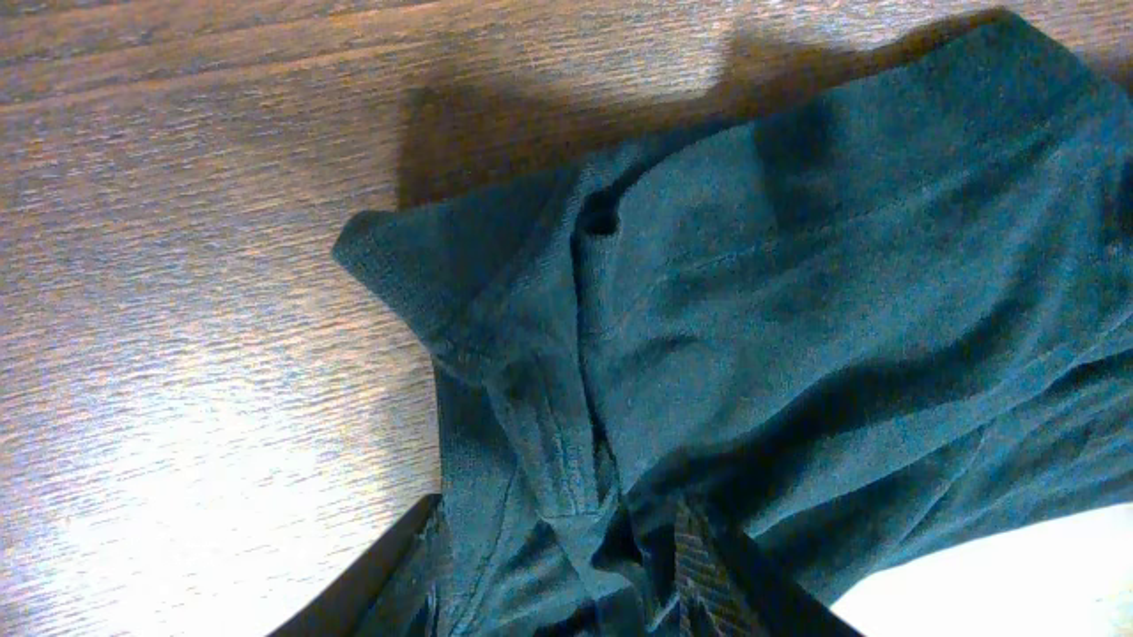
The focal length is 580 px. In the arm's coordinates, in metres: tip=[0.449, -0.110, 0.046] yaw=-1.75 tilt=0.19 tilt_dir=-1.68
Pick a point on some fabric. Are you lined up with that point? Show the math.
Fabric: at (776, 315)
Going straight down, the gripper lands at: (531, 393)
Gap right in the picture ≈ 0.062 m
Gap up in the picture ≈ 0.013 m
Picture right, in the arm's axes = (cos(yaw), sin(yaw)) = (cos(-1.75), sin(-1.75)) = (-0.178, -0.984)
Picture up, in the arm's axes = (-sin(yaw), cos(yaw)) = (0.984, -0.178)
Move = gap right × picture right + gap up × picture up = 0.062 × (-0.178, -0.984) + 0.013 × (0.984, -0.178) = (0.002, -0.063) m
Target = tip + move = (0.449, -0.110) + (0.002, -0.063) = (0.451, -0.173) m
Length of the move = √(0.002² + (-0.063)²) = 0.063 m
Lined up (within 0.02 m)? 0.063 ≥ 0.02, so no
